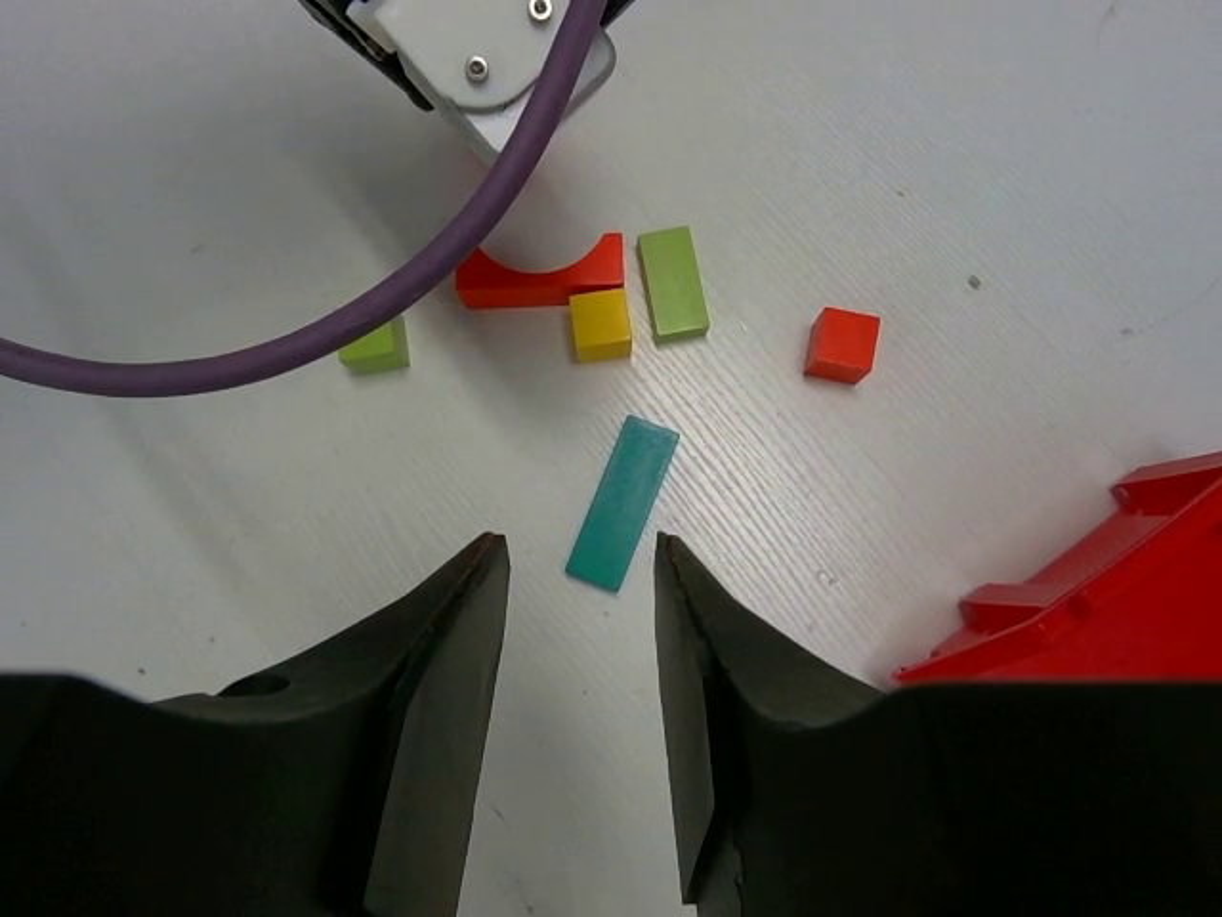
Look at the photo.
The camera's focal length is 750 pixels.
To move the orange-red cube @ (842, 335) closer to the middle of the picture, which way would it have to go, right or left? Left
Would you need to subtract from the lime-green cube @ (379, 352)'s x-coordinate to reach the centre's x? No
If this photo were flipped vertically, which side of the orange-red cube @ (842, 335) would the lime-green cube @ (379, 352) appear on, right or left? Left
